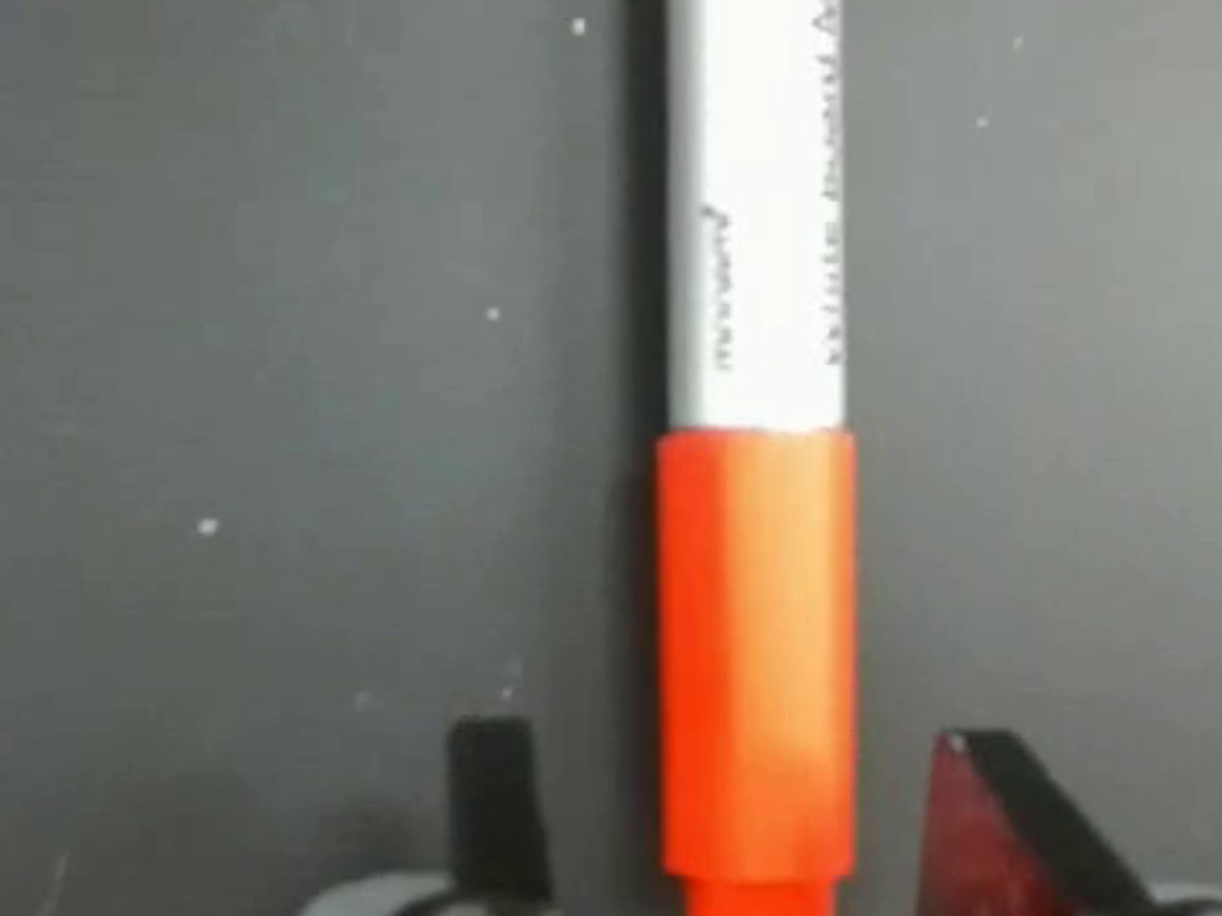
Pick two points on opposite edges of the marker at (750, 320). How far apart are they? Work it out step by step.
Actual span: about 1.7 cm
Edges: (672, 322), (843, 319)
Span in pixels = sqrt((843 - 672)^2 + (322 - 319)^2) = 171 px
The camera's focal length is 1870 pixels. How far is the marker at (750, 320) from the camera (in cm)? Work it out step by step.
Depth = focal length * actual span / span in pixels = 1870 * 1.7 / 171 = 18.6 cm
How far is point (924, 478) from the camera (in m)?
0.20
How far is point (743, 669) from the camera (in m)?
0.18
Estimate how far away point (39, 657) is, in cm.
18.8
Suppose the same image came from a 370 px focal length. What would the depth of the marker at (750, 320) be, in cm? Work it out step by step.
Depth = focal length * actual span / span in pixels = 370 * 1.7 / 171 = 3.7 cm
